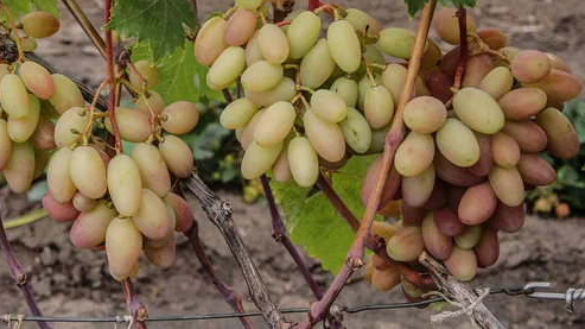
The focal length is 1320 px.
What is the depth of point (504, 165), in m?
0.690
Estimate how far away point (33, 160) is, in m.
0.746
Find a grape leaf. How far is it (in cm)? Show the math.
Location: (322, 214)
Edge pixels: (306, 251), (355, 156)
Apparent size = √((355 - 306)² + (251 - 156)²) = 107 px
True size ≈ 7.1 cm
Distance from the camera = focal length × true size / apparent size = 1320 × 7.1 / 107 = 87.6 cm
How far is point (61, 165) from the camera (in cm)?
70.6
